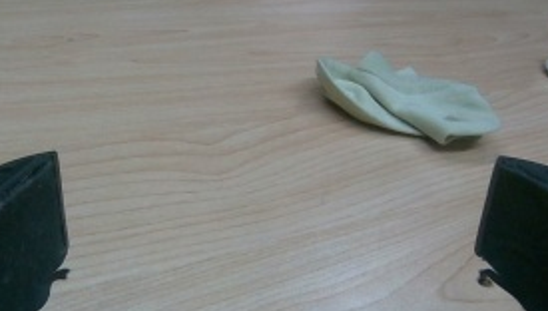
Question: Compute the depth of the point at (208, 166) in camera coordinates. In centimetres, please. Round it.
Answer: About 21 centimetres from the camera.

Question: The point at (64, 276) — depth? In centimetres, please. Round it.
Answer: I'd estimate 15 centimetres.

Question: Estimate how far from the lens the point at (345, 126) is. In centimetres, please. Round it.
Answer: Somewhere near 26 centimetres.

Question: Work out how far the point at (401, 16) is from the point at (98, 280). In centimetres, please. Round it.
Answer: It comes to 42 centimetres.

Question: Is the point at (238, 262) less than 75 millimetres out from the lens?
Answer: no

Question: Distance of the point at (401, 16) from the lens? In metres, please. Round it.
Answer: Maybe 0.47 metres.

